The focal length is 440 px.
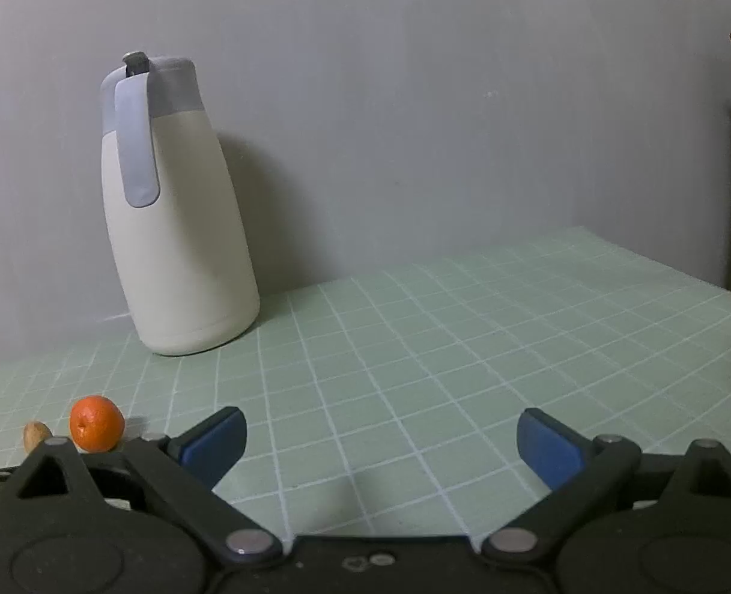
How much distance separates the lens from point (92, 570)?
4.3cm

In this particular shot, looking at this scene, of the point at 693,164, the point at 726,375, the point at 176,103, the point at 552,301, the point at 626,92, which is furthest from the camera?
the point at 693,164

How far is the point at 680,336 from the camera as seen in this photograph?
0.265 m

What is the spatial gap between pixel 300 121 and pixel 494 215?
258 mm

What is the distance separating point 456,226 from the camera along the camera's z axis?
524 mm

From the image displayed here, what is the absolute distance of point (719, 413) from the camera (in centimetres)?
18.3

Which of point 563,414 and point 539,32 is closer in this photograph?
point 563,414

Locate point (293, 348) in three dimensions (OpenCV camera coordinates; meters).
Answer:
(-0.058, 0.041, 0.352)

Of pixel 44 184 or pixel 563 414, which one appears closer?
pixel 563 414

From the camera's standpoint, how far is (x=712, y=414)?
18.4 centimetres

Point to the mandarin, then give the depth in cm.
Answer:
(95,423), 23.3 cm

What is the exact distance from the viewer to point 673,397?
20.8cm

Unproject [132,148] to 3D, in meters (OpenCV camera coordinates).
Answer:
(-0.163, -0.104, 0.269)

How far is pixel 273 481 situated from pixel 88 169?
1.321 ft

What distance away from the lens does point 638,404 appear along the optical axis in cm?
21.1

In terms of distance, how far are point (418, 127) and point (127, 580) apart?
502 mm

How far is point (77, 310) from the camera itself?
17.68 inches

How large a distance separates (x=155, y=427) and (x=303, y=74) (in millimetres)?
372
